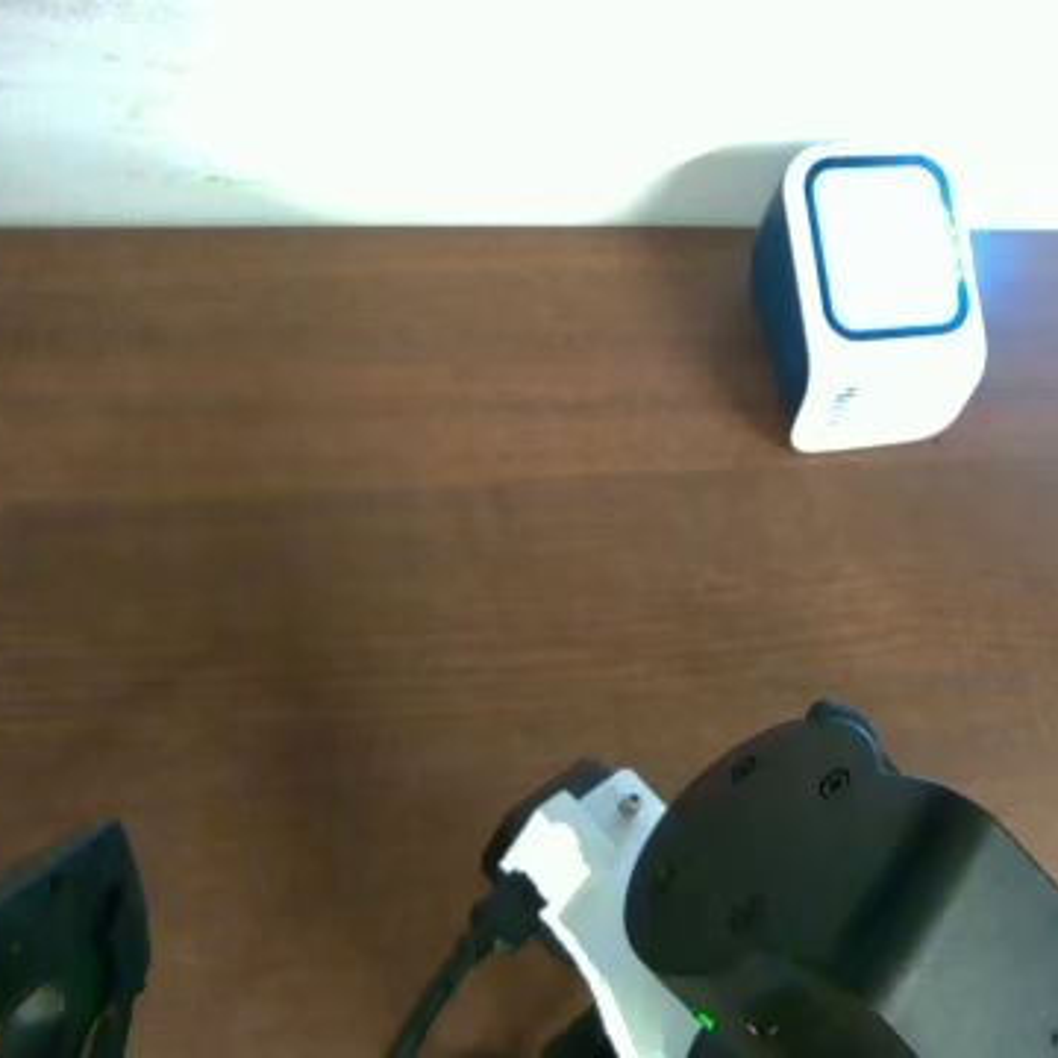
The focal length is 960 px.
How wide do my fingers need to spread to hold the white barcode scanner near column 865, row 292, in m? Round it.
approx. 0.10 metres
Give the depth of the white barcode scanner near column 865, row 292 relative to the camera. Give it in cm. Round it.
approx. 44 centimetres
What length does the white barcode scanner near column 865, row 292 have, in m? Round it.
approx. 0.14 metres
